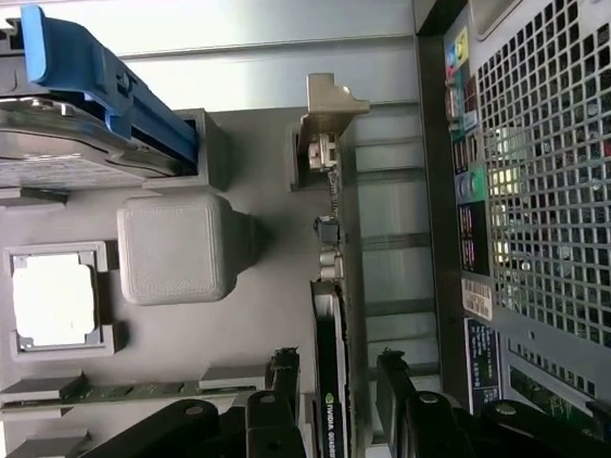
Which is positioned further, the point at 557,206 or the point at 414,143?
the point at 414,143

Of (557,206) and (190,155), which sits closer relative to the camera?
(557,206)

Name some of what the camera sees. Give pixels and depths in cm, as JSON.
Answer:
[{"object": "gpu", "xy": [333, 333], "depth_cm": 17.7}]

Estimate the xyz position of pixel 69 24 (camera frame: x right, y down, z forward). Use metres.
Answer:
(-0.054, -0.047, 0.099)

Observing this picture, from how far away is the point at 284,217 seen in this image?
0.829ft

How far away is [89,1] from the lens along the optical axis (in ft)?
0.859

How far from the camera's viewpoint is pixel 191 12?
26.0 cm

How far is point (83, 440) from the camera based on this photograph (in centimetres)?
24.8

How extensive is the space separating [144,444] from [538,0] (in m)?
0.176

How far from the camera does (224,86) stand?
0.259 m

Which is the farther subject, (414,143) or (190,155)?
(414,143)

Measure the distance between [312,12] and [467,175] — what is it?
0.441 feet

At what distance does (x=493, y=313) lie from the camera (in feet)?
0.668

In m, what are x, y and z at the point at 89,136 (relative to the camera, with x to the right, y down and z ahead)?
(-0.064, -0.027, 0.127)

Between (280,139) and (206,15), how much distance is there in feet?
0.289

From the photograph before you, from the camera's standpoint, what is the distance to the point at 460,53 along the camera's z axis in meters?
0.217

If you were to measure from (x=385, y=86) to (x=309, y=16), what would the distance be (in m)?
0.062

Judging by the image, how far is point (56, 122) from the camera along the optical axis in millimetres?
115
